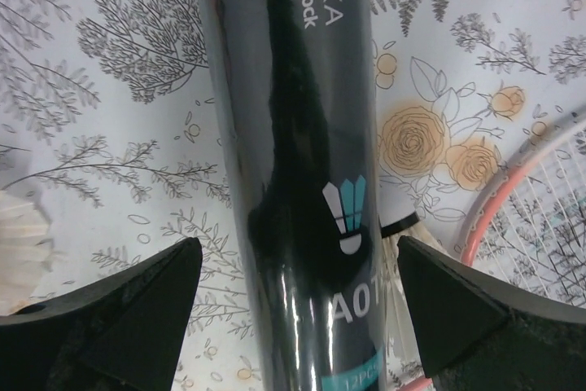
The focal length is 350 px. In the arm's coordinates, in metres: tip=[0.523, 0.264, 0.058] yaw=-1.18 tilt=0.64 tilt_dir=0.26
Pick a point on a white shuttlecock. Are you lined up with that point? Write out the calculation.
White shuttlecock: pixel (1, 243)
Where the gripper would land, going straight down: (298, 242)
Gap right in the picture ≈ -0.155 m
Gap up in the picture ≈ -0.014 m
Picture right, in the arm's axes = (cos(yaw), sin(yaw)) = (cos(-1.18), sin(-1.18)) = (0.381, -0.925)
Picture up, in the arm's axes = (-sin(yaw), cos(yaw)) = (0.925, 0.381)
Move = gap right × picture right + gap up × picture up = -0.155 × (0.381, -0.925) + (-0.014) × (0.925, 0.381) = (-0.072, 0.138) m
New position = tip + move = (0.523, 0.264) + (-0.072, 0.138) = (0.451, 0.402) m
Distance to move = √((-0.072)² + 0.138²) = 0.156 m
Lined up (within 0.02 m)? 0.156 ≥ 0.02, so no
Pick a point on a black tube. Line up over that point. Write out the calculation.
Black tube: pixel (288, 46)
Where the gripper would land, going straight down: (298, 242)
Gap right in the picture ≈ -0.004 m
Gap up in the picture ≈ 0.073 m
Picture right, in the arm's axes = (cos(yaw), sin(yaw)) = (cos(-1.18), sin(-1.18)) = (0.381, -0.925)
Picture up, in the arm's axes = (-sin(yaw), cos(yaw)) = (0.925, 0.381)
Move = gap right × picture right + gap up × picture up = -0.004 × (0.381, -0.925) + 0.073 × (0.925, 0.381) = (0.066, 0.032) m
New position = tip + move = (0.523, 0.264) + (0.066, 0.032) = (0.589, 0.296) m
Distance to move = √(0.066² + 0.032²) = 0.073 m
Lined up before moving (within 0.02 m)? 0.073 ≥ 0.02, so no
